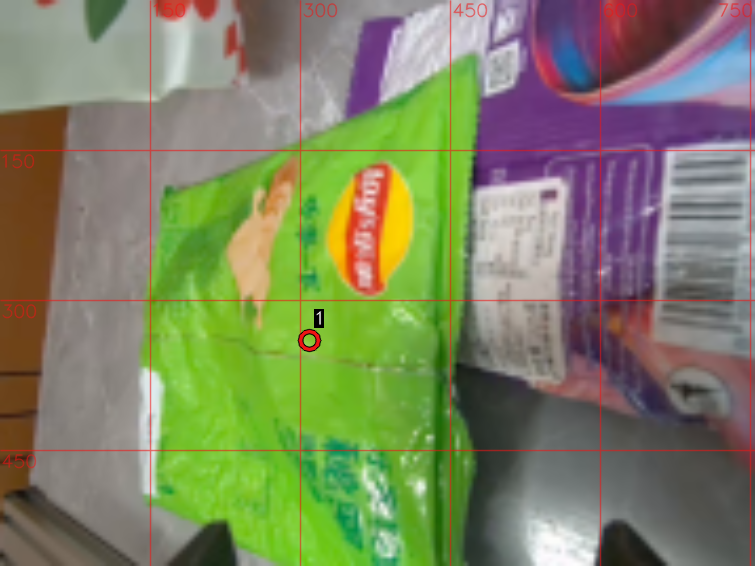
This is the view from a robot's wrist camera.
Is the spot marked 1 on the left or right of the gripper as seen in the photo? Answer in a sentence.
To bring the tool in line with the spot marked 1, nudge it left.
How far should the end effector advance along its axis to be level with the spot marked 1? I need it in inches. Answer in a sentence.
Measured along the approach axis, the fingertips are short of the spot marked 1 by 3.2 inches.
